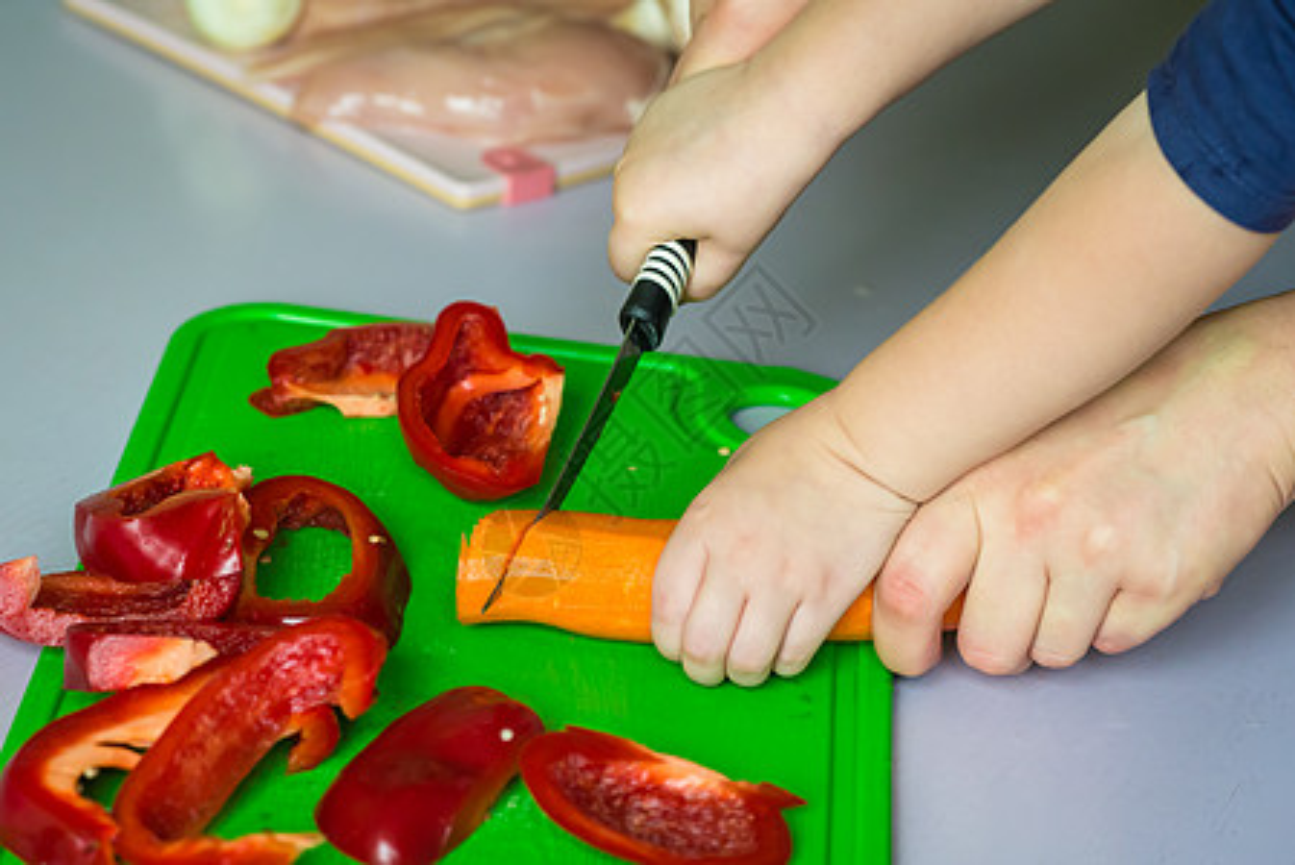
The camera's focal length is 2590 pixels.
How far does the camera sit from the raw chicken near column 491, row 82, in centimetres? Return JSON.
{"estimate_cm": 114.6}
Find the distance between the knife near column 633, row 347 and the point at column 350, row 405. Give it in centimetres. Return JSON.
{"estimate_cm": 14.3}
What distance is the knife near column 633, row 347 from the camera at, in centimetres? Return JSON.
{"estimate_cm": 86.1}
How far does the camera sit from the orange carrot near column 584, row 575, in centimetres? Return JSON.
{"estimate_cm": 87.3}
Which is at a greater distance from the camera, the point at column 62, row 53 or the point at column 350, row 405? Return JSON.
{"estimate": "point at column 62, row 53"}
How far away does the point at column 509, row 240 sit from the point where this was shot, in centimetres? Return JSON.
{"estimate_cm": 111.4}
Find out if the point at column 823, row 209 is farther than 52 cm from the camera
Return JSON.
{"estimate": true}
